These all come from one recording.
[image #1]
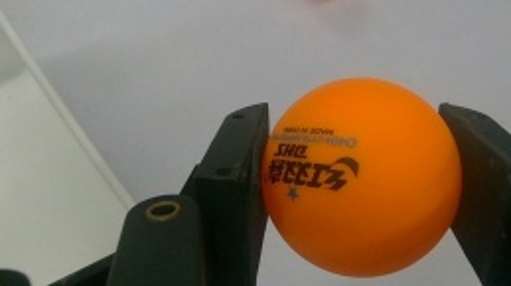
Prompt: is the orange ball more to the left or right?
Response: right

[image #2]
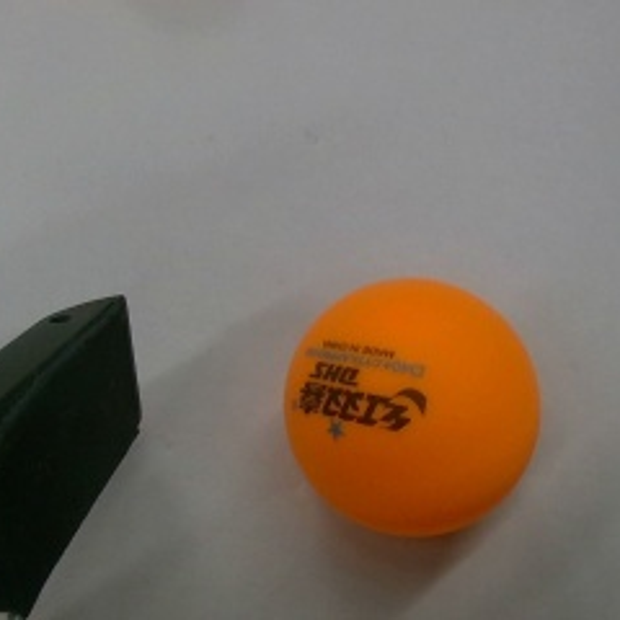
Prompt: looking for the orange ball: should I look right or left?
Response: right

